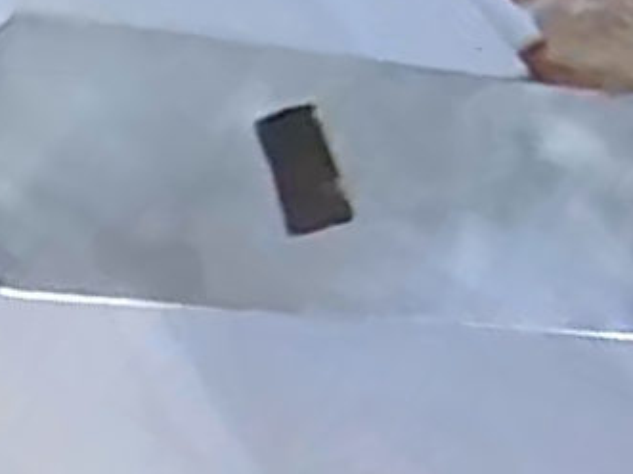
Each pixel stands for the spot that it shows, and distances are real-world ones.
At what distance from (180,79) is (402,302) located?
0.373ft

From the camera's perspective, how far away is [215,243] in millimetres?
460

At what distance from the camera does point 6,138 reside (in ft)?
1.44

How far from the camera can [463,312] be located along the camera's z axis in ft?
1.60

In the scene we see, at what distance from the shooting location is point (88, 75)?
449 mm

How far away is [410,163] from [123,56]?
0.370 ft

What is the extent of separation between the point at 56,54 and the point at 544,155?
19.0cm

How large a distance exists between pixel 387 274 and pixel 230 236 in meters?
0.06

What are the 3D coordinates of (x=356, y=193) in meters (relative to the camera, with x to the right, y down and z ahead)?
(0.015, -0.016, 0.479)

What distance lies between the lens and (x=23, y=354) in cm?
55.3

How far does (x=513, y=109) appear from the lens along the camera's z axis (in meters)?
0.50

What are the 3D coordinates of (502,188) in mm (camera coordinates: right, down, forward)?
(72, -19, 502)

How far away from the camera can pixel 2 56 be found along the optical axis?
0.44 meters

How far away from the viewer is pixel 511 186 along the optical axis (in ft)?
1.65

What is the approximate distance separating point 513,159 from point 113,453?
0.20m

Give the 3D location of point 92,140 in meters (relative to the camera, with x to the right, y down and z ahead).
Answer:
(-0.077, -0.033, 0.448)

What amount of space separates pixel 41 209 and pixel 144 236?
0.04m

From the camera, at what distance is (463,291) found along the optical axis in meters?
0.49
